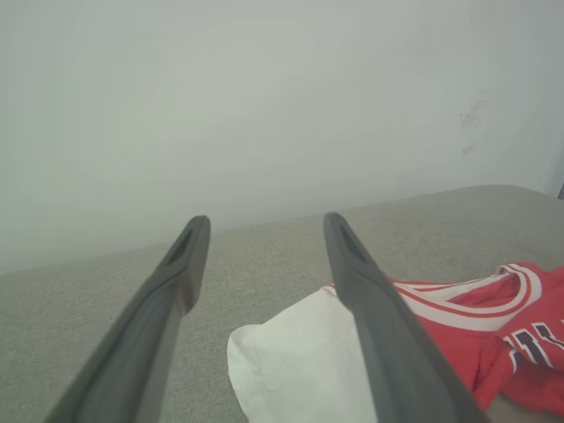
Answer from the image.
Who is nearer to the camera, point column 86, row 255 or point column 173, row 25?
A) point column 86, row 255
B) point column 173, row 25
B)
Let me know the depth of point column 155, row 315.
A) 0.180 m
B) 0.112 m
C) 0.070 m
C)
please estimate depth for point column 22, row 342
A) 0.527 m
B) 1.065 m
C) 0.261 m
D) 0.129 m
C)
Point column 409, row 252 further away than point column 128, row 121?
A) Yes
B) No
B)
